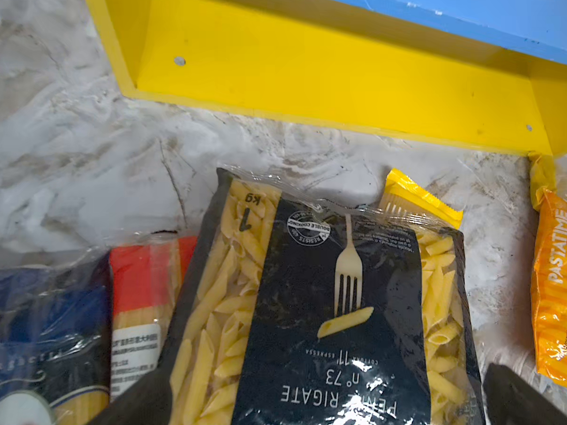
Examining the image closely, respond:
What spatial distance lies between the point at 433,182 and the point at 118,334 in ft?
1.02

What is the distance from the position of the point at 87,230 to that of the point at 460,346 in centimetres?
28.2

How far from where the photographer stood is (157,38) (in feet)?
1.02

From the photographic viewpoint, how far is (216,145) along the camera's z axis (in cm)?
30.3

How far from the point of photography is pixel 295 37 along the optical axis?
1.133ft

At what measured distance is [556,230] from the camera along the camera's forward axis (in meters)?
0.30

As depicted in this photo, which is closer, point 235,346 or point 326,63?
point 235,346

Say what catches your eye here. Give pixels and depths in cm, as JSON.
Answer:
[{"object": "penne bag", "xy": [322, 302], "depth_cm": 19.5}]

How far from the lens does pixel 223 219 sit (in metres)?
0.23

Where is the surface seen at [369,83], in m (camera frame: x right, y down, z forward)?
(0.098, -0.136, 0.346)

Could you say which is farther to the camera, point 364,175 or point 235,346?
point 364,175

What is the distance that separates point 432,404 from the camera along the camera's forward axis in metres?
0.18

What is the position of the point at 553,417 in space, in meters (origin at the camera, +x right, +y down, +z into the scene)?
(0.060, 0.043, 0.063)

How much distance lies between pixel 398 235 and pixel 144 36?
0.28 m

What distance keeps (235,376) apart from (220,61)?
0.858 ft

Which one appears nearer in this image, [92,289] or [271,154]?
[92,289]

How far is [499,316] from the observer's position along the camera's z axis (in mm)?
296

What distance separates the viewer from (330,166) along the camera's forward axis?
1.041ft
